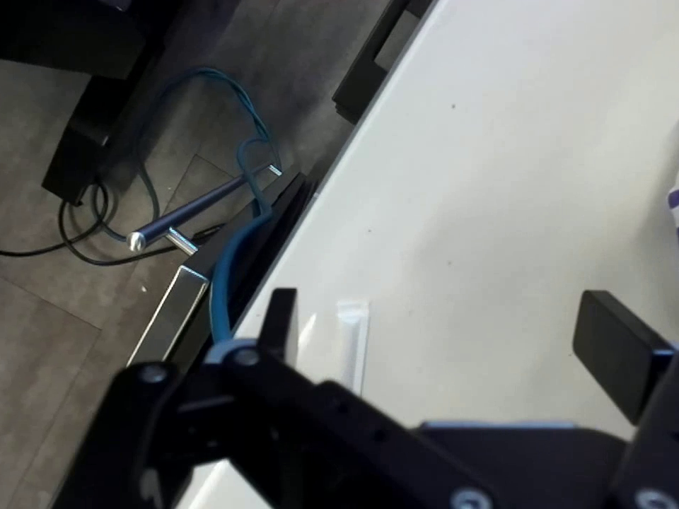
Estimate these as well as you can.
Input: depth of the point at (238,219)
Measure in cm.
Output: 42.5 cm or so.
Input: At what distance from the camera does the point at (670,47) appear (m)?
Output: 0.214 m, roughly.
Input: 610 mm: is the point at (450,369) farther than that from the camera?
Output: Nope
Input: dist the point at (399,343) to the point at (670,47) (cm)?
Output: It's about 17.0 cm.
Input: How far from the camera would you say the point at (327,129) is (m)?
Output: Its depth is about 1.033 m.
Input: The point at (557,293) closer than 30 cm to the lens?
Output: Yep
